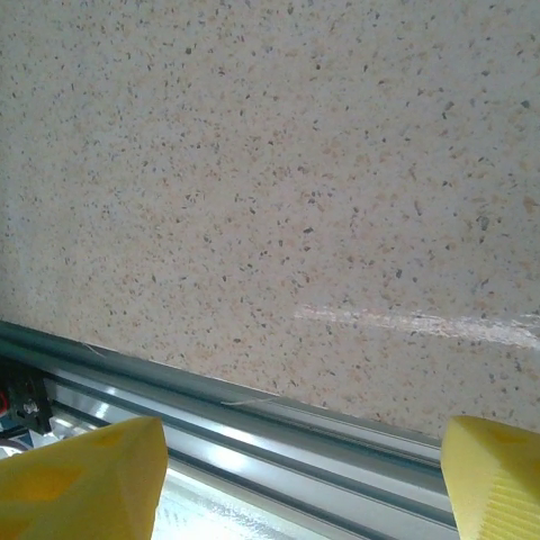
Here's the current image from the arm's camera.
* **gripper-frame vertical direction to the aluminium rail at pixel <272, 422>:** Down.
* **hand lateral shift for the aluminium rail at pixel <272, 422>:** Left: 1.6 cm.
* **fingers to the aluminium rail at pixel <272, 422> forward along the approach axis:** 13.3 cm.
